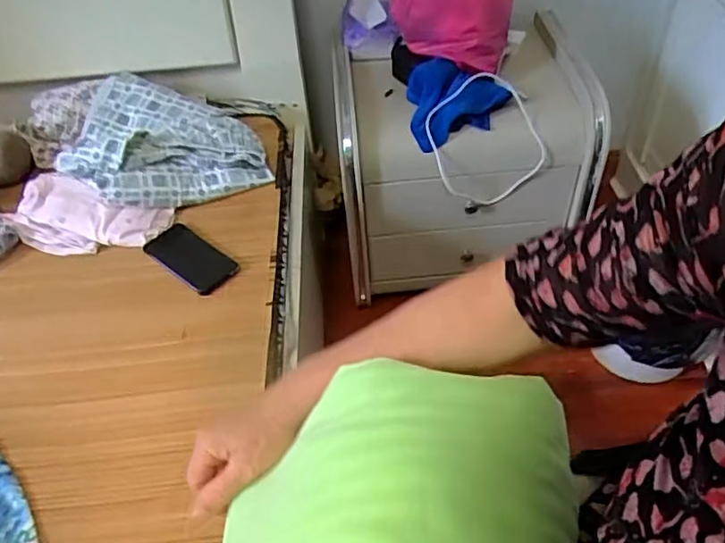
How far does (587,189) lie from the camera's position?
118.8cm

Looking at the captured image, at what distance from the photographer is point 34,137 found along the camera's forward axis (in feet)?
3.695

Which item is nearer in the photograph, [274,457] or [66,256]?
[274,457]

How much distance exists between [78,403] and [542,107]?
0.891 meters

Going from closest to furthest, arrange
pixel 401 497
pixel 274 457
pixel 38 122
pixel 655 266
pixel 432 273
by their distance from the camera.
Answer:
pixel 655 266 < pixel 401 497 < pixel 274 457 < pixel 38 122 < pixel 432 273

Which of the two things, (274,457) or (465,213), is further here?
(465,213)

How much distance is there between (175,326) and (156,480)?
0.219 m

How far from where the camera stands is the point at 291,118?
48.25 inches

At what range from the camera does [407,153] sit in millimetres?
1103

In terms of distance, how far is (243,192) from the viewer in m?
1.031

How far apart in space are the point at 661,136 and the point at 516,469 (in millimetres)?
1223

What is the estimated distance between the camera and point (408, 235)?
4.008 ft

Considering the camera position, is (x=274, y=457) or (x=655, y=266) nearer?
(x=655, y=266)

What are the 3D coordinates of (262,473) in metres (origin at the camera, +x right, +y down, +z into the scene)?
(-0.076, 0.155, 0.467)

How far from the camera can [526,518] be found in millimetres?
355

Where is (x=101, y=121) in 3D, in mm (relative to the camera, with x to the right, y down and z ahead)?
(-467, -269, 1093)

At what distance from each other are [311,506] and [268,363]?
44.5 centimetres

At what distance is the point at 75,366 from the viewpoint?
2.680 feet

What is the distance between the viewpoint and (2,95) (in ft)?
3.746

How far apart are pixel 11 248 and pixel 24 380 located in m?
0.271

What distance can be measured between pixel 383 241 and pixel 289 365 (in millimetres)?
479

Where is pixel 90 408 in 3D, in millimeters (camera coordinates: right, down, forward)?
(-341, 172, 769)

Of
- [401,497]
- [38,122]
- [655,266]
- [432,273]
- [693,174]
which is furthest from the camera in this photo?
[432,273]
